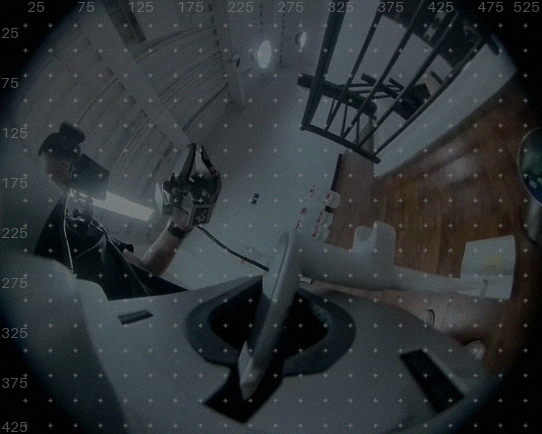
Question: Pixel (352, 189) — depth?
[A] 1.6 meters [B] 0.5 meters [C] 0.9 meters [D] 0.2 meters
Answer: A

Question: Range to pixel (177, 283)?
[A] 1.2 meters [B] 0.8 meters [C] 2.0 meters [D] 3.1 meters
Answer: C

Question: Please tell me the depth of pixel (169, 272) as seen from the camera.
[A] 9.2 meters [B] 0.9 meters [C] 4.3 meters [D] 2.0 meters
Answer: D

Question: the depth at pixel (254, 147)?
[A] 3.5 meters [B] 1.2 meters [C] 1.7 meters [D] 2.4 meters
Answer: D

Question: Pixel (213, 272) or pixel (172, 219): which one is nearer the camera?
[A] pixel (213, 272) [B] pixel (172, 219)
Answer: B

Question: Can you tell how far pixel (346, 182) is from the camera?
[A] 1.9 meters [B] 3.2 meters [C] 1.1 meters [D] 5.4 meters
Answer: A

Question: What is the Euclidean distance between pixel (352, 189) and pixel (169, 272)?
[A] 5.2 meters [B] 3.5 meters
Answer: B

